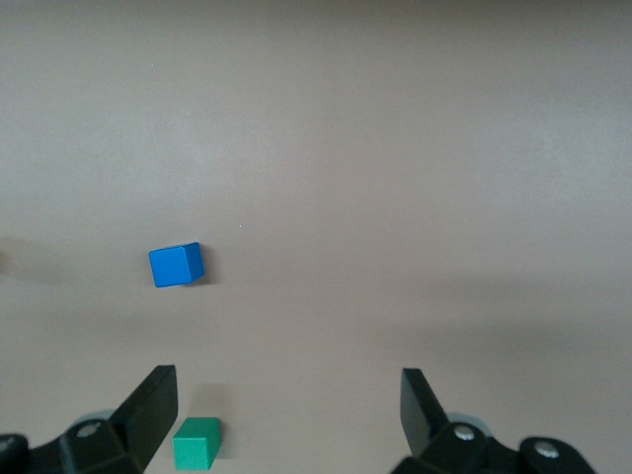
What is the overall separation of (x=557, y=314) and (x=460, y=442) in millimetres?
515

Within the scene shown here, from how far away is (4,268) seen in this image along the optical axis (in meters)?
0.56

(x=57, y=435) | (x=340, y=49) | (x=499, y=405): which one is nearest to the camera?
(x=340, y=49)

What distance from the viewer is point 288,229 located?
529 millimetres

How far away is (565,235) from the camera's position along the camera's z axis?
1.673 ft

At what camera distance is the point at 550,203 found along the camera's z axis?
50.7 centimetres

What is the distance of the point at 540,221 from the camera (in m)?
0.51

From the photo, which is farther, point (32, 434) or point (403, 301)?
point (32, 434)

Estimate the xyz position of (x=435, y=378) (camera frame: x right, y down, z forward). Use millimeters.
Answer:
(167, 199, 540)

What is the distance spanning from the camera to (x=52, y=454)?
0.10 m

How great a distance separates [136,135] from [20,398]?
17.25 inches

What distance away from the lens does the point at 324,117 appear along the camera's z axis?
511mm

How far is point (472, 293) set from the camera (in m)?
0.53

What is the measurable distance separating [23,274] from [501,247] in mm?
684

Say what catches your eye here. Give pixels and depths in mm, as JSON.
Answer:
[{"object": "table", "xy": [287, 409], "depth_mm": 556}]

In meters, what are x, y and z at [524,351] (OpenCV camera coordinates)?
(0.288, 0.157, 0.529)

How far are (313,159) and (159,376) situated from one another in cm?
41.3

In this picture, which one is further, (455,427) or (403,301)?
(403,301)
